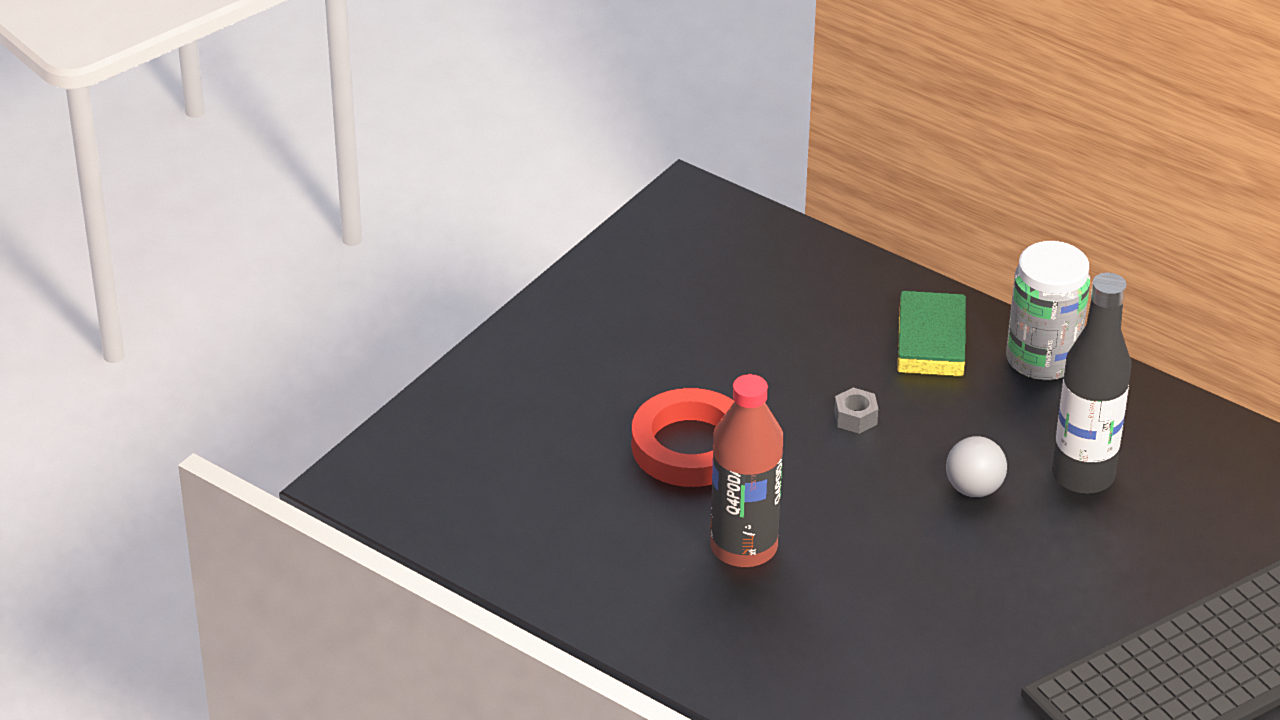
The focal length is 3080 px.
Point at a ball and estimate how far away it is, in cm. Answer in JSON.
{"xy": [976, 466], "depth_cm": 285.6}
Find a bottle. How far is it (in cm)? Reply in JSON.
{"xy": [1094, 394], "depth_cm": 282.0}
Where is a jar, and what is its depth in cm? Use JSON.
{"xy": [1047, 308], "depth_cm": 295.6}
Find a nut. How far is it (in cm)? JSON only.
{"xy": [858, 417], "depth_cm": 294.8}
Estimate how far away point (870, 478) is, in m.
2.913
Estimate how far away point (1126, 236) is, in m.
3.351
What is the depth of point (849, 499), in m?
2.891
